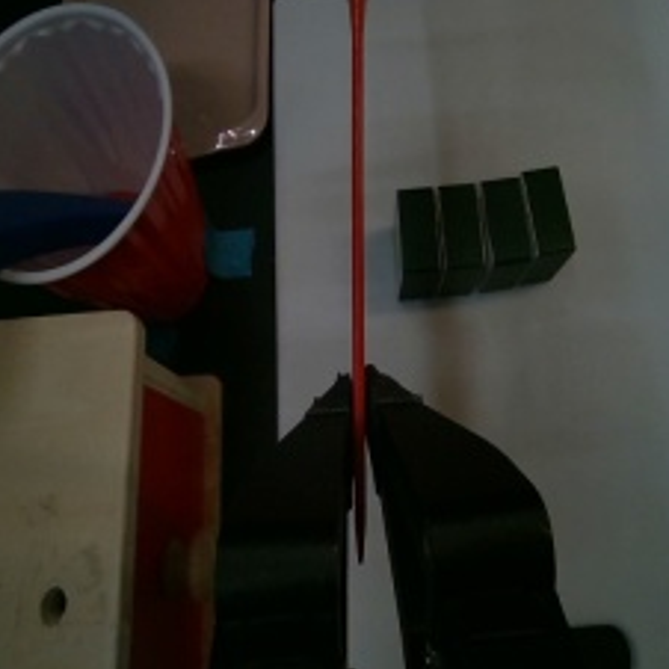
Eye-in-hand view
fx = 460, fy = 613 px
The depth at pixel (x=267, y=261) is eleven inches.
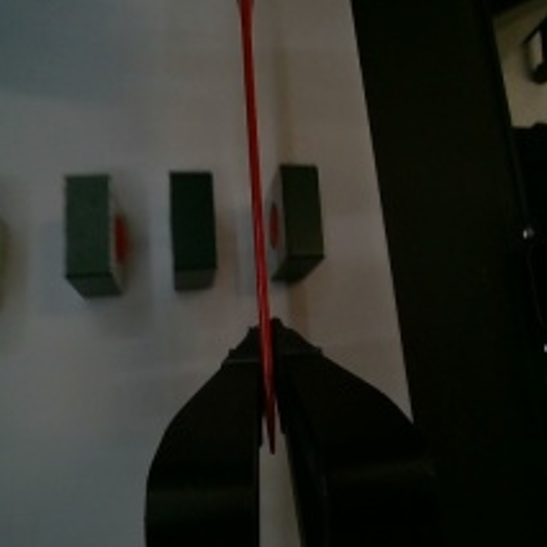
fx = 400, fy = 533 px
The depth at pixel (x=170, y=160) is seven inches.
